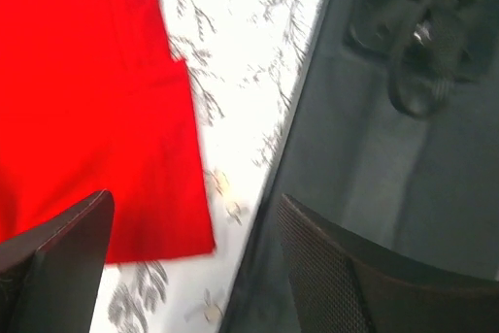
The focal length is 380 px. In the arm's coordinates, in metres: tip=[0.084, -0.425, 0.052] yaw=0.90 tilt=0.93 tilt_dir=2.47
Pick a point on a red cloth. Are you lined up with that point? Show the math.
Red cloth: at (42, 94)
Where the gripper would land if lowered straight down: (192, 197)
Offset right in the picture ≈ -0.073 m
Offset up in the picture ≈ 0.049 m
Picture right, in the arm's axes = (cos(yaw), sin(yaw)) = (cos(0.90), sin(0.90)) = (0.622, 0.783)
Picture up, in the arm's axes = (-sin(yaw), cos(yaw)) = (-0.783, 0.622)
Move = offset right × picture right + offset up × picture up = -0.073 × (0.622, 0.783) + 0.049 × (-0.783, 0.622) = (-0.084, -0.027) m
Goal = tip + move = (0.084, -0.425) + (-0.084, -0.027) = (0.000, -0.452) m
Distance to move = √((-0.084)² + (-0.027)²) = 0.088 m
Lined up (within 0.02 m)? 0.088 ≥ 0.02, so no
